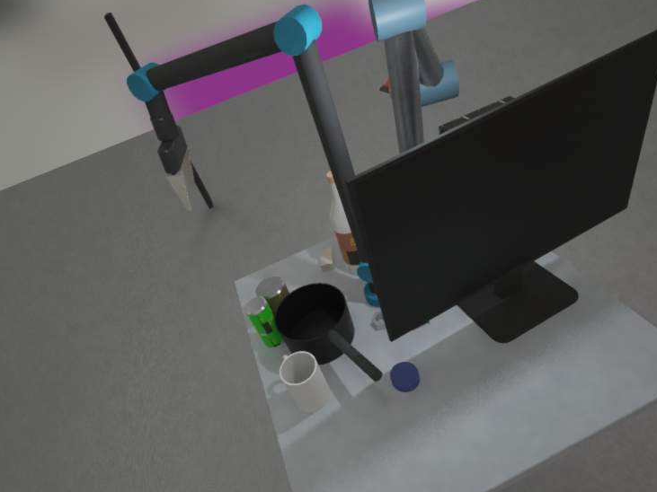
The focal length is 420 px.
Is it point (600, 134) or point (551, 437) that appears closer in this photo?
point (551, 437)

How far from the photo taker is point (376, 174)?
612mm

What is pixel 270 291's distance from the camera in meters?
1.01

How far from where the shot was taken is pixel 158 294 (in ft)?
8.30

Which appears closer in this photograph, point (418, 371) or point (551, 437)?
point (551, 437)

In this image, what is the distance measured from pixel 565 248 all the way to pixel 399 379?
1.51 m

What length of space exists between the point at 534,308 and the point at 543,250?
0.410ft

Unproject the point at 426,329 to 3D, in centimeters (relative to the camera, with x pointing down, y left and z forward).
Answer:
(18.8, -22.1, 94.7)

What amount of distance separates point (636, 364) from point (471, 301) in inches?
12.61

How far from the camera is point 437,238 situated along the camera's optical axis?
73.5cm

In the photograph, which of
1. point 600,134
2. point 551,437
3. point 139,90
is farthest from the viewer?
point 139,90

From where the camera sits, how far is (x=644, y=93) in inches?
30.09

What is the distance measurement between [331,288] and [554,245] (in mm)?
499

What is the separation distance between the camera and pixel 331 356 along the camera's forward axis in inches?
36.92

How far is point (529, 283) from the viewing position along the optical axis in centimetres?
95.5

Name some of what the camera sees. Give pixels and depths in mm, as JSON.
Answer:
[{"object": "mug", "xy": [309, 390], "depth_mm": 819}, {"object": "can", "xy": [263, 321], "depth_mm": 959}, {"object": "pot", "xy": [315, 320], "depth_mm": 1047}, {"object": "monitor", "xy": [506, 197], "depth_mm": 754}]

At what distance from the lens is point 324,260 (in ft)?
3.86

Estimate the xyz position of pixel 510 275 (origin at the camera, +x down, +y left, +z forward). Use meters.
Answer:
(0.063, -0.391, 0.904)
